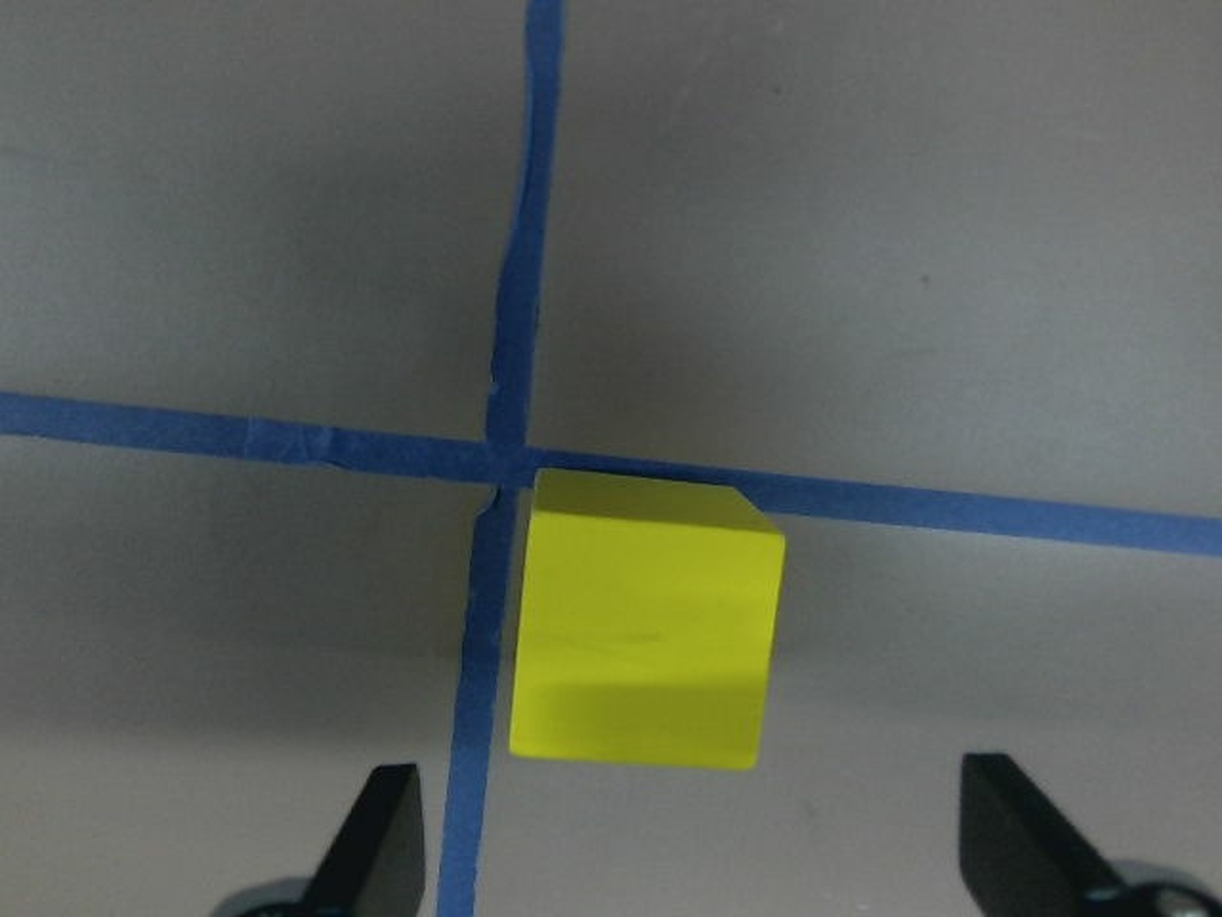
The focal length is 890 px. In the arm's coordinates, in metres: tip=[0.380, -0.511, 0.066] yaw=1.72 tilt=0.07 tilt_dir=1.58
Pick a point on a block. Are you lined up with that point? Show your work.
Block: at (650, 621)
Where the gripper would land: (674, 743)
Error right in the image ≈ -0.004 m
Error up in the image ≈ 0.024 m
Image right, in the arm's axes = (cos(yaw), sin(yaw)) = (cos(1.72), sin(1.72)) = (-0.149, 0.989)
Image up, in the arm's axes = (-sin(yaw), cos(yaw)) = (-0.989, -0.149)
Move = error right × image right + error up × image up = -0.004 × (-0.149, 0.989) + 0.024 × (-0.989, -0.149) = (-0.023, -0.008) m
New position = tip + move = (0.380, -0.511) + (-0.023, -0.008) = (0.357, -0.519) m
Length of the move = √((-0.023)² + (-0.008)²) = 0.024 m
Lined up (within 0.02 m)? 0.024 ≥ 0.02, so no
